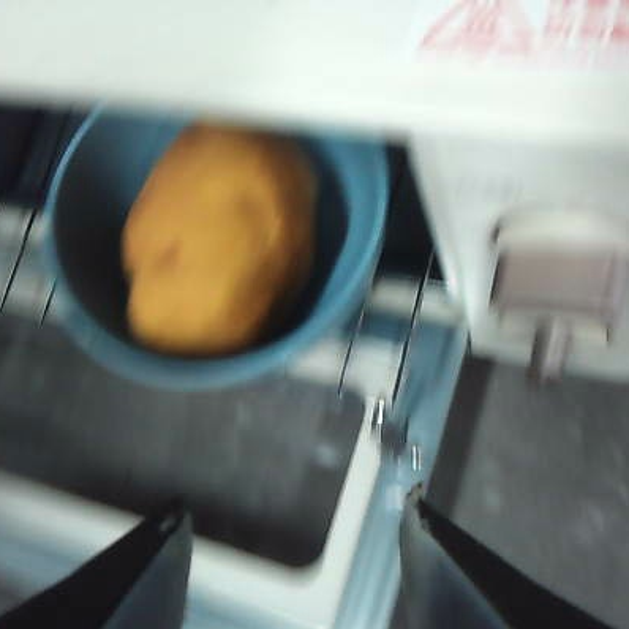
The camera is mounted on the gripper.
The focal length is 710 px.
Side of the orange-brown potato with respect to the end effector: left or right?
left
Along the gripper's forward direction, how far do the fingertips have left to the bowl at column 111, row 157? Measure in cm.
about 16.3 cm
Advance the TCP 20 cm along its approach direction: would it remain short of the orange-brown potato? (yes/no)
no
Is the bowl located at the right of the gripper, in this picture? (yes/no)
no
